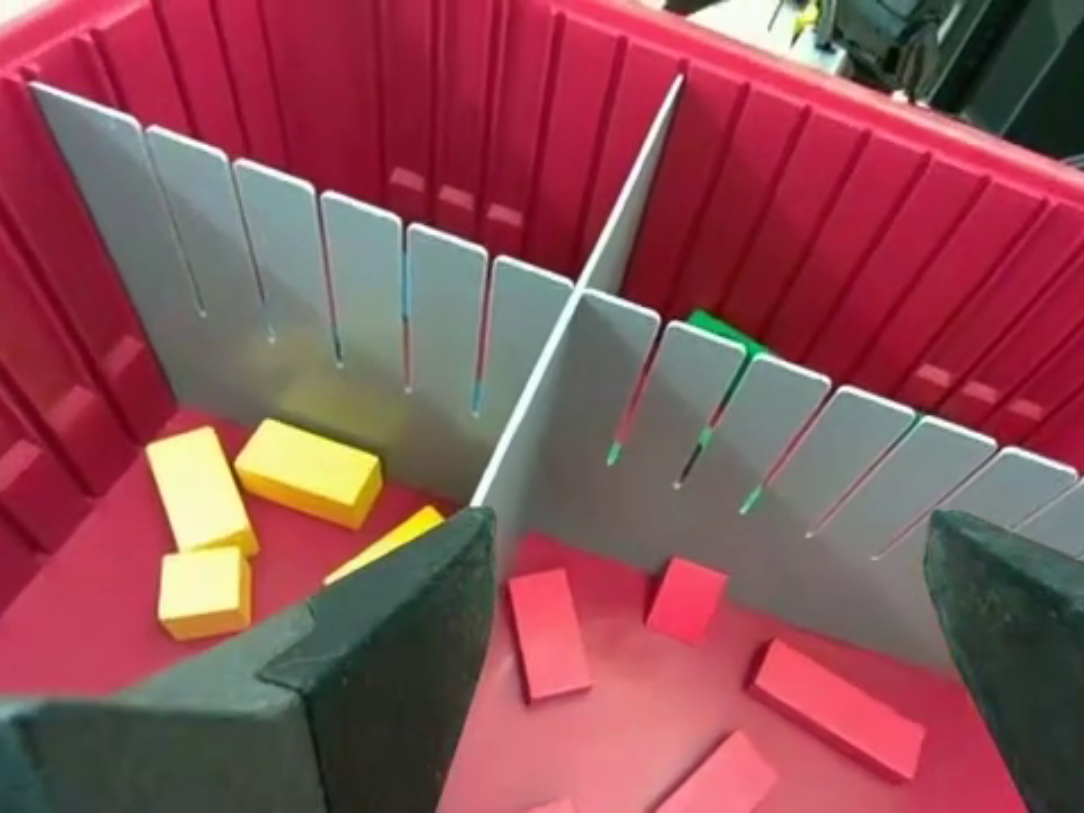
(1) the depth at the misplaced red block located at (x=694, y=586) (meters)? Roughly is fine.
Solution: 0.38 meters
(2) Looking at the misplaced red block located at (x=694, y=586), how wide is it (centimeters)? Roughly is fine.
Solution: 3 centimeters
